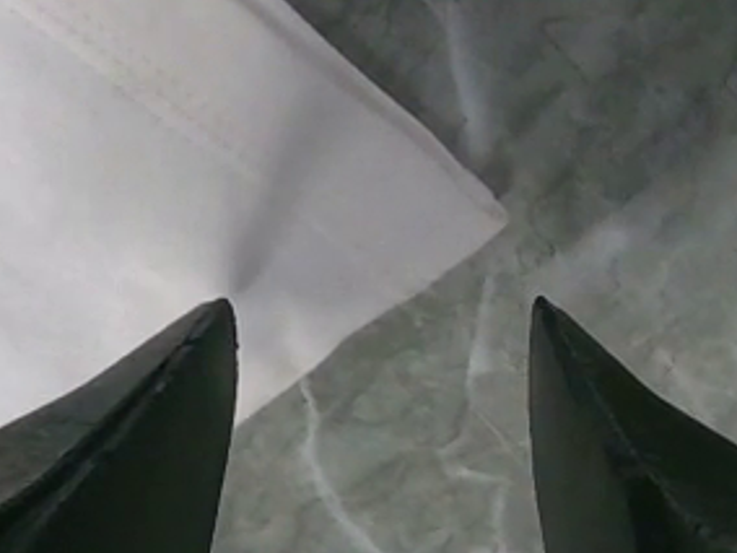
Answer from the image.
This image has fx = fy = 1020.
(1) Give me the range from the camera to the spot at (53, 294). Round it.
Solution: About 16 centimetres.
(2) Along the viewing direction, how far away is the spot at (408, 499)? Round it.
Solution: About 20 centimetres.
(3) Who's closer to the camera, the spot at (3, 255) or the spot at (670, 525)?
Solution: The spot at (670, 525).
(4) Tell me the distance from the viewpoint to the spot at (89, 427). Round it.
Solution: About 10 centimetres.
